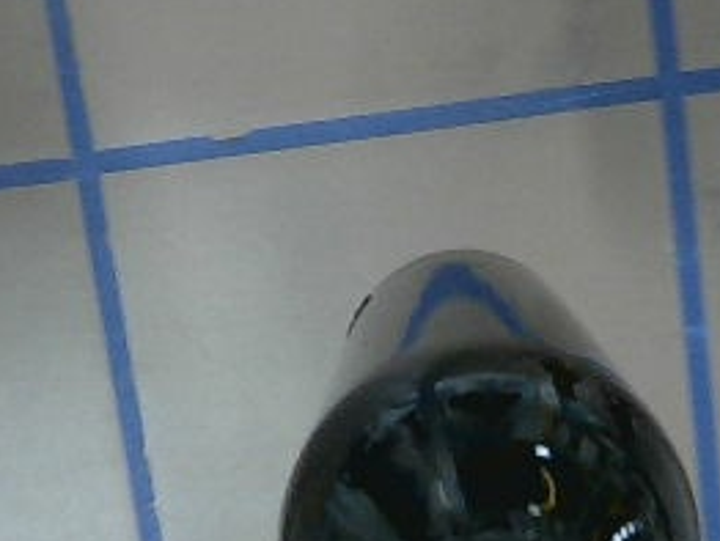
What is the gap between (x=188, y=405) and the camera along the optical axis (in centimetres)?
55.3

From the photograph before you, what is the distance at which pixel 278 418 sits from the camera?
552 mm

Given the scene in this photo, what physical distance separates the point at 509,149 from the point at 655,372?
0.373 ft

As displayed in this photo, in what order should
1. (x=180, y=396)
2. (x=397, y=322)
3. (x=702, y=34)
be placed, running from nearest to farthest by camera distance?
(x=397, y=322), (x=702, y=34), (x=180, y=396)

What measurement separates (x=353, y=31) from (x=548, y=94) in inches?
3.32

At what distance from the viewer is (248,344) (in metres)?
0.548

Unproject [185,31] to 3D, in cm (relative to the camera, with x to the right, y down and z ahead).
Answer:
(-7.1, -9.8, 53.1)

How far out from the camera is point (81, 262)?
1.793 feet

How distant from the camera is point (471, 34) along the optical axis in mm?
524

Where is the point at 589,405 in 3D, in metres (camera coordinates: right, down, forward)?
(0.037, 0.021, 0.202)

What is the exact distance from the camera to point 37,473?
561 mm

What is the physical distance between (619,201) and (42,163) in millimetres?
242

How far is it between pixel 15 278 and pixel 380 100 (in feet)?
0.566

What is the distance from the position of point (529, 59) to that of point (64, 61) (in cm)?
19.1

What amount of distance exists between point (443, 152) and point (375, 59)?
0.048m

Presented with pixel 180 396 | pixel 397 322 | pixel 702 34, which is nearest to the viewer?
pixel 397 322

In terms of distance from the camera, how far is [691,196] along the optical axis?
0.529 meters

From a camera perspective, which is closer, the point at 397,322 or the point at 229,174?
the point at 397,322

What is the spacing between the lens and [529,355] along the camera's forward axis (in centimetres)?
20.9

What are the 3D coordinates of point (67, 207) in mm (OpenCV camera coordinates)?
(-123, -26, 544)

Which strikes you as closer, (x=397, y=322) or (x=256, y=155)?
(x=397, y=322)

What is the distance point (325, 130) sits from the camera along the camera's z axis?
533mm
